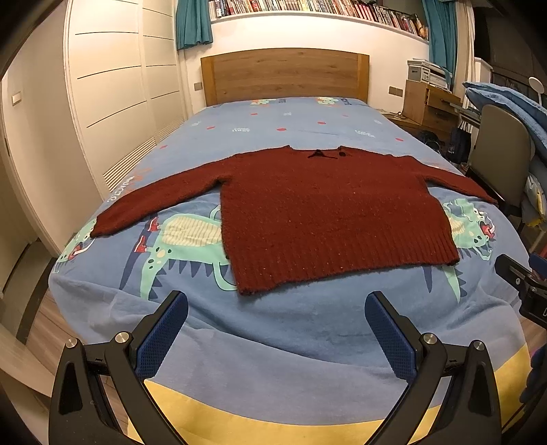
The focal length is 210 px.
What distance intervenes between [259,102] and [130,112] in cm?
101.5

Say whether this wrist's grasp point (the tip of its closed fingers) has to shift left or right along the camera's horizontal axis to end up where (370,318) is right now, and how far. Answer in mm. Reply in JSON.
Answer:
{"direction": "right", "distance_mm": 52}

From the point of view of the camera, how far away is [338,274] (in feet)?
0.977

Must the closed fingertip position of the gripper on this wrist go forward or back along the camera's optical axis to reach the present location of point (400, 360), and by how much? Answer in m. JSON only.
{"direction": "back", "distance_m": 0.070}

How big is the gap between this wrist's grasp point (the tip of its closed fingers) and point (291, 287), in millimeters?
170

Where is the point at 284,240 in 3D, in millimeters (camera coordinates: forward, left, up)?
(344, -17, -16)

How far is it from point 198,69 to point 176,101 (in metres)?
0.406

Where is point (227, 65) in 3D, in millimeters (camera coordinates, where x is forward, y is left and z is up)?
(1468, 436, 1522)

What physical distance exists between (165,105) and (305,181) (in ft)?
5.523

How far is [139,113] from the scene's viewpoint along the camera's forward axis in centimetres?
107.9

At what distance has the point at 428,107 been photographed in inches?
50.42

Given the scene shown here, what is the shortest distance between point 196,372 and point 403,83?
2.552 metres

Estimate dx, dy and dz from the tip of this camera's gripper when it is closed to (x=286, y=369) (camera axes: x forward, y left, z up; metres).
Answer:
(0.072, -0.014, -0.125)

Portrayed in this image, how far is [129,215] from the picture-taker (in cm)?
43.0

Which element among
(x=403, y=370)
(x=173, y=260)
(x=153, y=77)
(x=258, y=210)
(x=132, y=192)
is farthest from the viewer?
(x=153, y=77)

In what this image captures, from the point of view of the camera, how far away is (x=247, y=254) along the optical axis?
1.067ft

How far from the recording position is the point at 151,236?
0.389 meters

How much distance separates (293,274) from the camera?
300mm

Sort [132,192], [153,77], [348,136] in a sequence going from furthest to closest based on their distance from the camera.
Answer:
[153,77] > [348,136] > [132,192]

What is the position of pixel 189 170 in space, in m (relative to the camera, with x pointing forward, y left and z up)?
(0.554, 0.247, 0.171)

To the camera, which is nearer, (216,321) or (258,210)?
(216,321)

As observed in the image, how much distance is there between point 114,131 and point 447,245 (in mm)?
1523

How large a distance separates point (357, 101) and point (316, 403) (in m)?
2.006

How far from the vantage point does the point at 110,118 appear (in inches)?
31.58

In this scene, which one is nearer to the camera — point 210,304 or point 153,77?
point 210,304

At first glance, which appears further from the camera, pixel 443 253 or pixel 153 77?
pixel 153 77

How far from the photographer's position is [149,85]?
1090 millimetres
